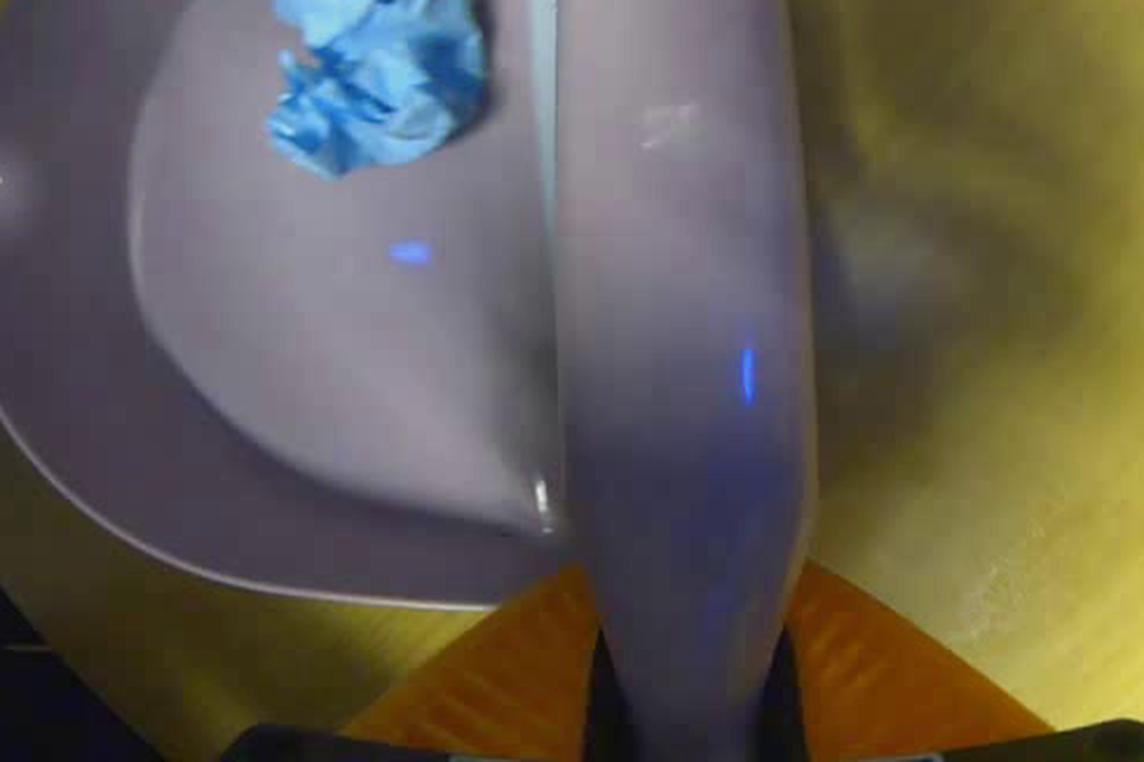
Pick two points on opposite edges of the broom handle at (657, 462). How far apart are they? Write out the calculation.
True size ≈ 3.8 cm
Endpoints: (565, 467), (815, 455)
Size in pixels = sqrt((815 - 565)^2 + (467 - 455)^2) = 250 px
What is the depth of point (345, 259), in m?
0.185
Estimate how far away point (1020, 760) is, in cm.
6.3
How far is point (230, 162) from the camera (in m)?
0.190
